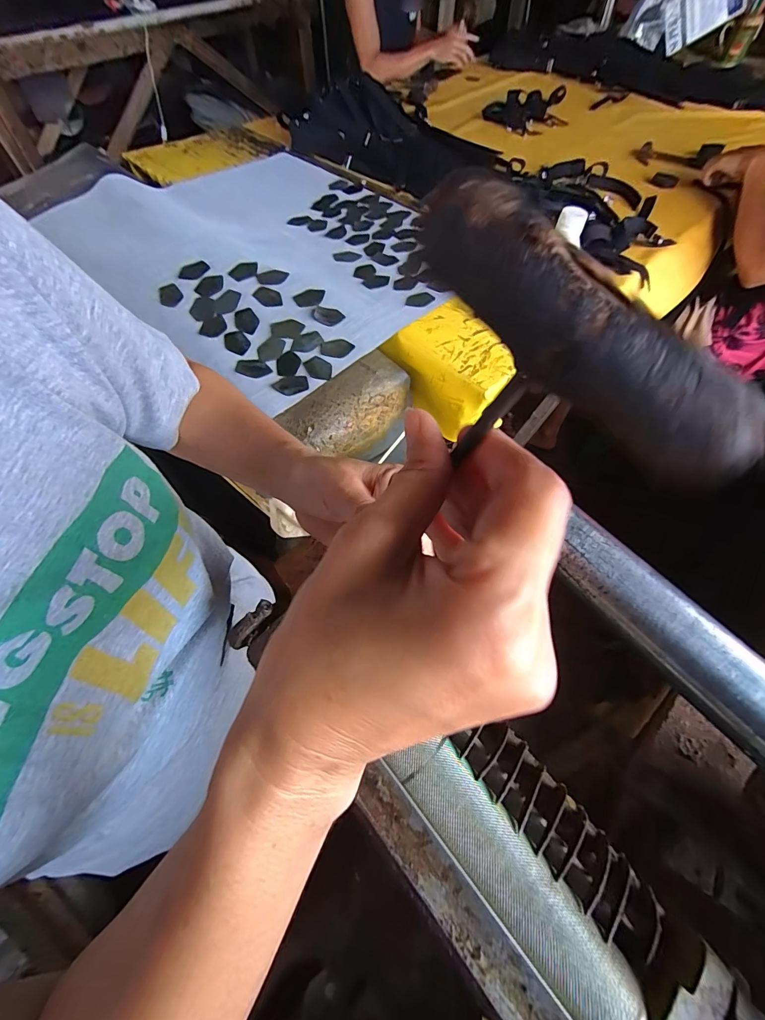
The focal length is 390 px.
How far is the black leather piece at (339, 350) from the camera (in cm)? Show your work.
Endpoints: (320, 352), (354, 346)
Actual size ≈ 5.7 cm
Size in pixels = sqrt((354 - 320)^2 + (352 - 346)^2) = 35 px
Depth = focal length * actual size / size in pixels = 390 * 5.7 / 35 = 63.5 cm
